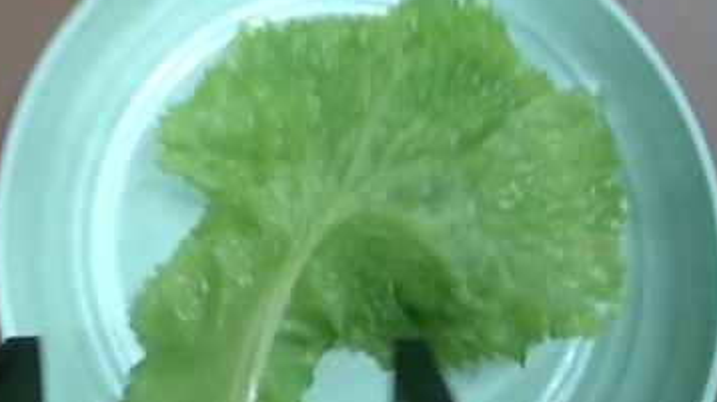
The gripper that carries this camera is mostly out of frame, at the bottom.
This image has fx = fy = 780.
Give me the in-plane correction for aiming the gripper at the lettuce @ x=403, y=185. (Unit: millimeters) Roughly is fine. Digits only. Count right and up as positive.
[48, 36]
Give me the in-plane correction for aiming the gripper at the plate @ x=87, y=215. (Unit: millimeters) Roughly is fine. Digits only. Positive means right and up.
[-39, 27]
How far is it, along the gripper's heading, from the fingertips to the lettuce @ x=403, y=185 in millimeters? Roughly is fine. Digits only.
50
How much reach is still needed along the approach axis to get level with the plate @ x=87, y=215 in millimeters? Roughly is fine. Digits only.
54
